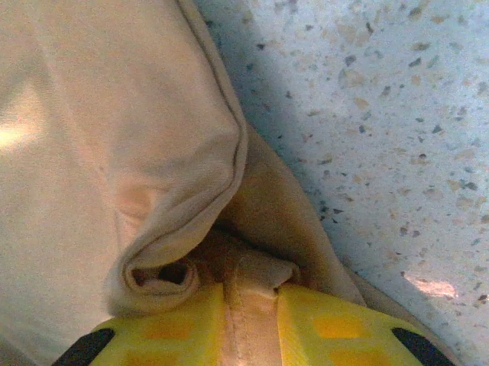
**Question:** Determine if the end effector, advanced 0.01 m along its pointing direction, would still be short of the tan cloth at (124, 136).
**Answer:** Yep

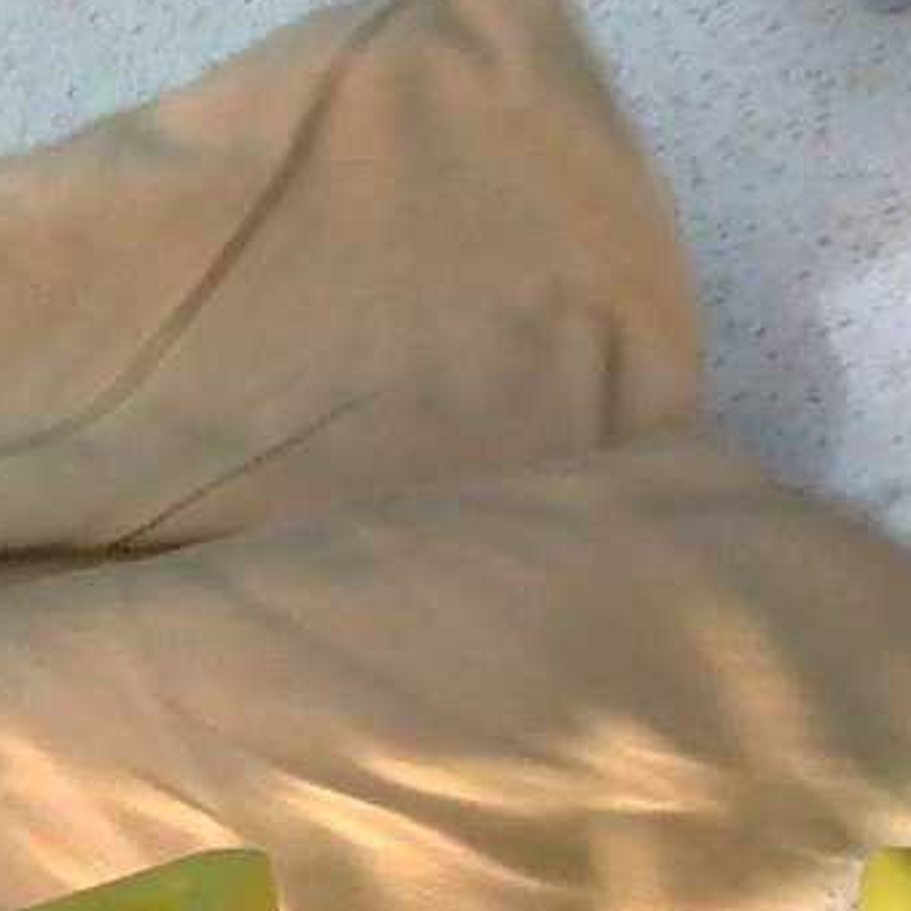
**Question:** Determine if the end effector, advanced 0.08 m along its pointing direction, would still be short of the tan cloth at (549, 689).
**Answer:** Yep

